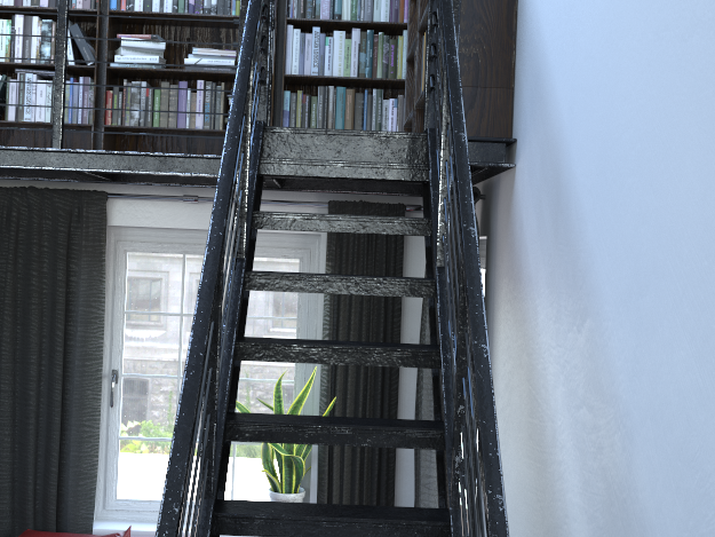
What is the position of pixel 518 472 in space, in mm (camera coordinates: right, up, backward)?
(486, -613, -3082)

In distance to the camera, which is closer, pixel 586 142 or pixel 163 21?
pixel 586 142

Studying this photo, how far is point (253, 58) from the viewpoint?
2785 mm

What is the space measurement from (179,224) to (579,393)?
339 centimetres

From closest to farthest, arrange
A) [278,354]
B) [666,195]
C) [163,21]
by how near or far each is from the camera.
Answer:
[666,195], [278,354], [163,21]

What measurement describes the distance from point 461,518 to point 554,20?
4.61 feet

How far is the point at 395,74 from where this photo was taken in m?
5.13

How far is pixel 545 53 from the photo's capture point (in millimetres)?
2915

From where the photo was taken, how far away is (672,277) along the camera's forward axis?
1.76 metres

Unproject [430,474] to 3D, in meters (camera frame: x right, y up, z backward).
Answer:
(0.35, -0.97, -4.83)

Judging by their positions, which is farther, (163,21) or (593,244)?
(163,21)

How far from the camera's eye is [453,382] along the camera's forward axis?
2443 millimetres

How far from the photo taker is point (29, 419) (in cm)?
525

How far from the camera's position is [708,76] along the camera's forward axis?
5.29 feet

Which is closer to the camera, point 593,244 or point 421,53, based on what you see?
point 593,244

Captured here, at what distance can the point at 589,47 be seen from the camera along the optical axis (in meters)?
2.39

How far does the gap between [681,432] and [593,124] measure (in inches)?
34.8

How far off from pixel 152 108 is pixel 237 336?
8.52ft

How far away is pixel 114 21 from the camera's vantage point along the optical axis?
521cm

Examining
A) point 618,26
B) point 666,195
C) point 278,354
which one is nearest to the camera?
point 666,195

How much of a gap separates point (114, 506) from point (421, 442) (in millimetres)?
3492

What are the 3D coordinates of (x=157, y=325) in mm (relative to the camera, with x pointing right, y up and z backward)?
(-1095, -312, -5536)

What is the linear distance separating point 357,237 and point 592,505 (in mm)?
3176
